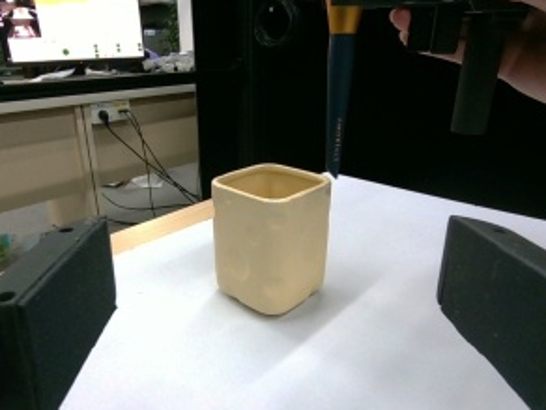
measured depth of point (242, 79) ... 4.6 ft
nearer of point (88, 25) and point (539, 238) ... Point (539, 238)
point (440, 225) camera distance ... 1.7 ft
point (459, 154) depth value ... 3.6 ft
